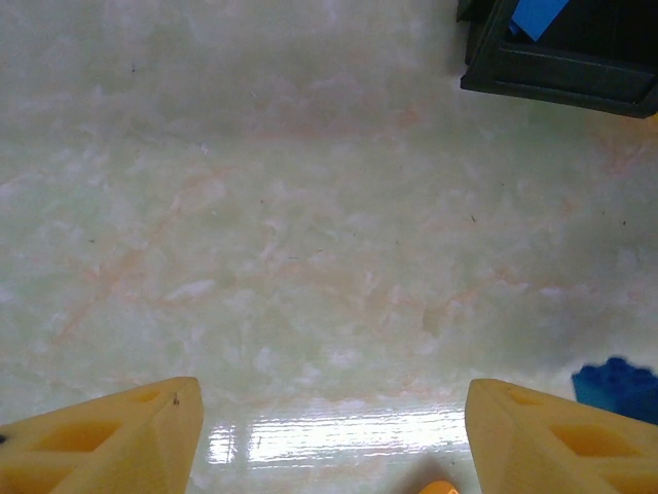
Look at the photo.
Estimate how far from the lens the worktop at (307,257) is.
25.4 centimetres
The surface at (393,101) and the surface at (600,404): which is further from the camera?
the surface at (393,101)
Please report the distance between the lens and the black bin at (560,77).
22.9 centimetres
For this image, determine the depth of the surface at (277,420).
25.4 centimetres
Work out how far the surface at (238,131) is from the camera's viewpoint.
24.9 centimetres
